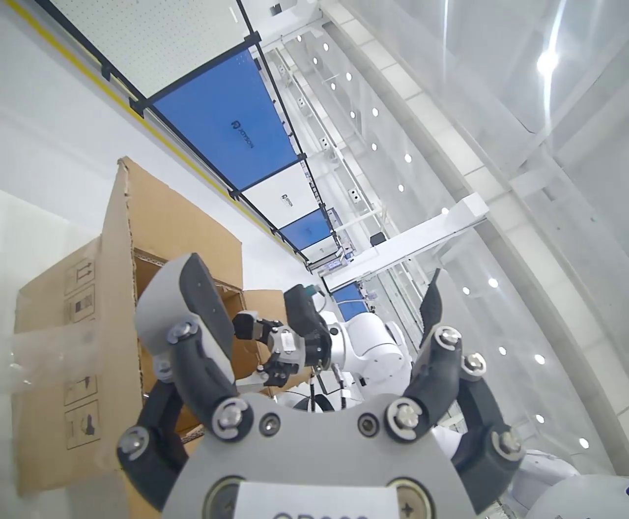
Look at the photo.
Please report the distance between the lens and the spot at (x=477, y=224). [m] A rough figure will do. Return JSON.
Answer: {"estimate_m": 7.2}
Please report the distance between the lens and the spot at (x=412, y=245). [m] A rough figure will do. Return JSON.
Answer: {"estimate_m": 7.4}
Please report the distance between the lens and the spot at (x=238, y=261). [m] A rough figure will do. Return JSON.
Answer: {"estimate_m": 0.5}
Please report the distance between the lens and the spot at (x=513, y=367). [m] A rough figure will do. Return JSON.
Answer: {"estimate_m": 8.3}
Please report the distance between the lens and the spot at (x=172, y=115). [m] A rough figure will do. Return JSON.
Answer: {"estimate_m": 2.0}
